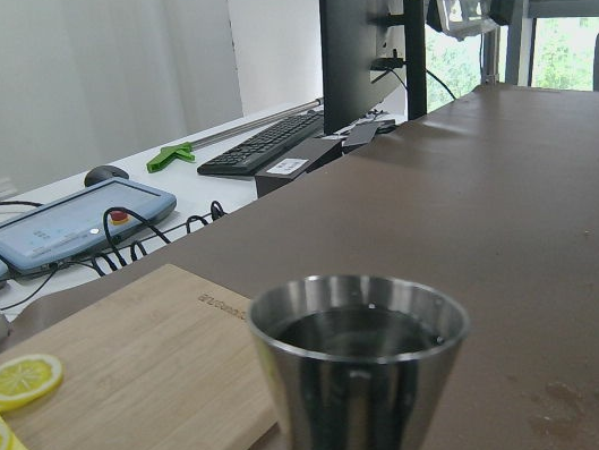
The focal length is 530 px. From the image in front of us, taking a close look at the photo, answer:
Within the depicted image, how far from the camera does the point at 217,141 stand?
1432 millimetres

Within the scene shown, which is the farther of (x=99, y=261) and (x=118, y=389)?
(x=99, y=261)

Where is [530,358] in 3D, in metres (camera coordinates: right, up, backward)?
(0.183, -0.106, -0.418)

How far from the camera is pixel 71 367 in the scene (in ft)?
1.426

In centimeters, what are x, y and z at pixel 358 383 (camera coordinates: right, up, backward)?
(1.1, -3.0, -10.0)

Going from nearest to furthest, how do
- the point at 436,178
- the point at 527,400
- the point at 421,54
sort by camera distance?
the point at 527,400 → the point at 436,178 → the point at 421,54

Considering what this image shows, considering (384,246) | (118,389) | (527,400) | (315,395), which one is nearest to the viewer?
(315,395)

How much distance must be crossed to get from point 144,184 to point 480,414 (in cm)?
93.2

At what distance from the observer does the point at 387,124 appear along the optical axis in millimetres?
1245

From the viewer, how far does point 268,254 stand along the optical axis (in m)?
0.611

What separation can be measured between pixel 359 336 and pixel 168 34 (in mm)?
2571

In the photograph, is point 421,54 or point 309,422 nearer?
point 309,422

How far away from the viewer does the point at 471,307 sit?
485 millimetres

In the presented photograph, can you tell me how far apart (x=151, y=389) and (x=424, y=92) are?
0.871m

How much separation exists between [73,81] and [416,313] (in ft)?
8.785

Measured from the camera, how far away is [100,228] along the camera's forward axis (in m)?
0.899

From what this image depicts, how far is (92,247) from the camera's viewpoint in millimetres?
855

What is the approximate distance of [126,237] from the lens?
0.896 m

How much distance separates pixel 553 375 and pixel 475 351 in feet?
0.194

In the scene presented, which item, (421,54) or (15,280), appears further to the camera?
(421,54)

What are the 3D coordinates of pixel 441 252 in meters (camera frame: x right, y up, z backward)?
(0.156, -0.030, -0.581)

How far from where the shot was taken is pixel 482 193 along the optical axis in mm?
712

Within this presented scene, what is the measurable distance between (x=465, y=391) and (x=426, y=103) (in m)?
0.812
